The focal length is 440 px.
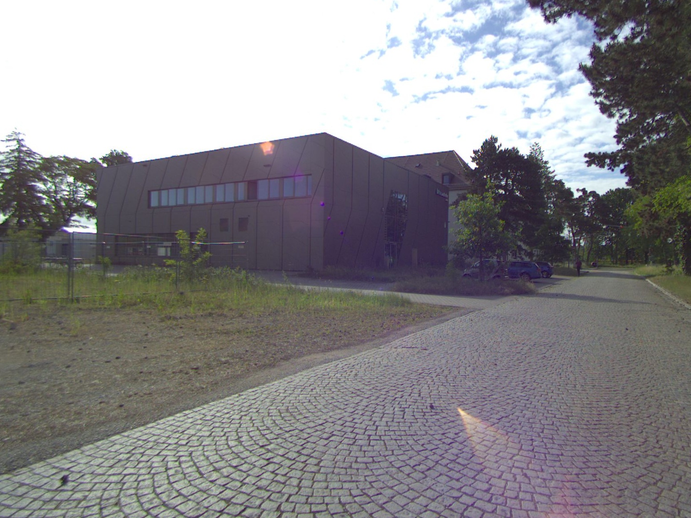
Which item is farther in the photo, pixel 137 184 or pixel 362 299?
pixel 137 184

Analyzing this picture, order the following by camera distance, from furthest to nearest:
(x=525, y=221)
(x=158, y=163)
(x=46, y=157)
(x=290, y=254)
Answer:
(x=46, y=157), (x=525, y=221), (x=158, y=163), (x=290, y=254)

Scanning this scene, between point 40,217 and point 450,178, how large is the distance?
240ft

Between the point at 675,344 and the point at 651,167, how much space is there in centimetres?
1040

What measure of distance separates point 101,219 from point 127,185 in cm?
571

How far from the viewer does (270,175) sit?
3510 cm

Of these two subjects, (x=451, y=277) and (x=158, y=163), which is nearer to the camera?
(x=451, y=277)

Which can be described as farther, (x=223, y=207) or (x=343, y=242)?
(x=223, y=207)

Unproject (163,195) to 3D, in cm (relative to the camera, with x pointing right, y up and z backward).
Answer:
(-1763, 590, -4331)

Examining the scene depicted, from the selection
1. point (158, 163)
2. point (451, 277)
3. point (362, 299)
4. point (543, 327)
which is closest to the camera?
point (543, 327)

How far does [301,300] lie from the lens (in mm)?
12360

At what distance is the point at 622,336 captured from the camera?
8445 mm

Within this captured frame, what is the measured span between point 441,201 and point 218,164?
92.0 feet

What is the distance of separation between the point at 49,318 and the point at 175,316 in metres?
2.31

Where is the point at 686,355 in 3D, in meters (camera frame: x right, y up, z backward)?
(5.48, -1.49, -6.83)

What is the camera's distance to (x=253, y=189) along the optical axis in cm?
4085

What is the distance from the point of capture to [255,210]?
3590cm

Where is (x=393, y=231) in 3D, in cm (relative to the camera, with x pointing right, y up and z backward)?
(466, 259, -4264)

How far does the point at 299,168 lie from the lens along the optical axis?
1323 inches

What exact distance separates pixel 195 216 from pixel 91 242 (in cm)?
2812

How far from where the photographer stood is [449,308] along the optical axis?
1247 centimetres

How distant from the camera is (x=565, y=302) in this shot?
47.3 ft

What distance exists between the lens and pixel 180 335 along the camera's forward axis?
7903 millimetres
